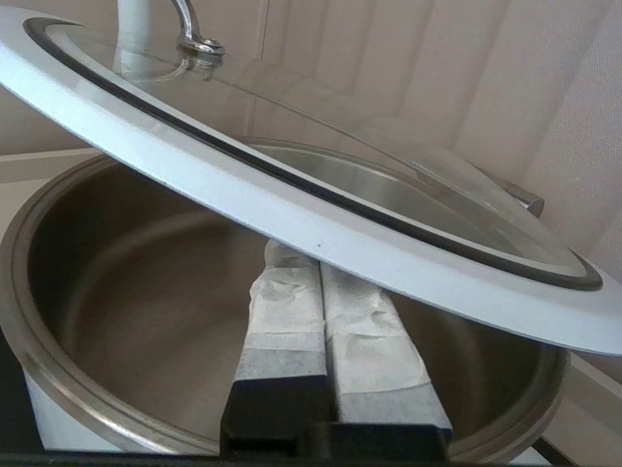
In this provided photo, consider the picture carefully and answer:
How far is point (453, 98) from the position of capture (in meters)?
0.43

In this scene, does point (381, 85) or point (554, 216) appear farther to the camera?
point (381, 85)

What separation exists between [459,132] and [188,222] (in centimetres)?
28.3

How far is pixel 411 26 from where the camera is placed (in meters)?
0.46

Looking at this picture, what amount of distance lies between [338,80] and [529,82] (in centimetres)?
23.7

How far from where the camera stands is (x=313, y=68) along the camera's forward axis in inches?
22.58

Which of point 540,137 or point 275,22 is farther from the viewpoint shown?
point 275,22

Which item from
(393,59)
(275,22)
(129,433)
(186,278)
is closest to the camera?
(129,433)

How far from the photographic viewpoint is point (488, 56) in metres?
0.40

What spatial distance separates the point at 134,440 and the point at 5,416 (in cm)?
16.9

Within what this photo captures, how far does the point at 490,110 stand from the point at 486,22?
0.264 ft

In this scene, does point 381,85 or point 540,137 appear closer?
point 540,137

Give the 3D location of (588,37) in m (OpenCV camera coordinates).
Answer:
(0.218, -0.154, 0.341)

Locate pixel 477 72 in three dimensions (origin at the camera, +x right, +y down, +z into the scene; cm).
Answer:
(15.9, -15.4, 41.0)

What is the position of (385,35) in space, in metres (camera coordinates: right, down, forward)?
(0.084, -0.225, 0.481)

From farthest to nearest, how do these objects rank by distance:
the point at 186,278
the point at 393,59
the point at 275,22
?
1. the point at 275,22
2. the point at 393,59
3. the point at 186,278

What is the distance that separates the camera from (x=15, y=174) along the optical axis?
0.47 meters

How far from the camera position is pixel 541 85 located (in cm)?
37.1

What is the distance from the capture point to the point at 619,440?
1.135ft

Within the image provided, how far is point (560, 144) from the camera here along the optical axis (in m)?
0.37

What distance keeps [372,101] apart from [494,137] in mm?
156

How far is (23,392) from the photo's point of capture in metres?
0.25

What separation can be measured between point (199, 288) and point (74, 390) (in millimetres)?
190
